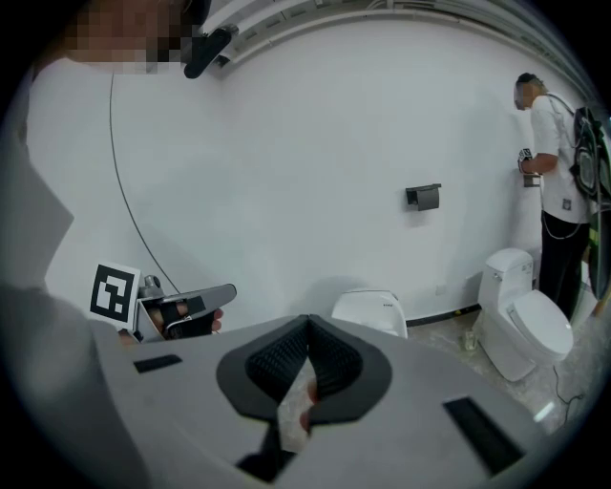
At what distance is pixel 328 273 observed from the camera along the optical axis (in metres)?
1.013

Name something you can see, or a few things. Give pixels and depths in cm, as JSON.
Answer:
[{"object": "small dark holder", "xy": [422, 198], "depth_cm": 62.4}]

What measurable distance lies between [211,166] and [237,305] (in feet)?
2.747

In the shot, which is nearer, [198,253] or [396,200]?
[198,253]

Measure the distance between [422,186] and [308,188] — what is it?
63.9 centimetres

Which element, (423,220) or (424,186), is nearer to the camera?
(424,186)

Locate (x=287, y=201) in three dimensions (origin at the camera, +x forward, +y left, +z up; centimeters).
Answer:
(91.6, 14.3, 28.4)

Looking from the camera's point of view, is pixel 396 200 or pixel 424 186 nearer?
pixel 424 186

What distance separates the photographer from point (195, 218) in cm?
59.7

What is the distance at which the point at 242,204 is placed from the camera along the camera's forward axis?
97.7 cm

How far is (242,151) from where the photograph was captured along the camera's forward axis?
2.858ft

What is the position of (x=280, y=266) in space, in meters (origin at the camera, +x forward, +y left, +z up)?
(1.100, 0.229, -0.168)

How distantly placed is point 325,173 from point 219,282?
0.845 meters

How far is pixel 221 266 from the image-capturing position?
69.8 cm

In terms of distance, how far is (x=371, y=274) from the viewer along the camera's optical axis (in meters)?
0.930

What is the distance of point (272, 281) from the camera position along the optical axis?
1.121 m

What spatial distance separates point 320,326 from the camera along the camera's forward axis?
87 millimetres

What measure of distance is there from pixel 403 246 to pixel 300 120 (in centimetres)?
101.0
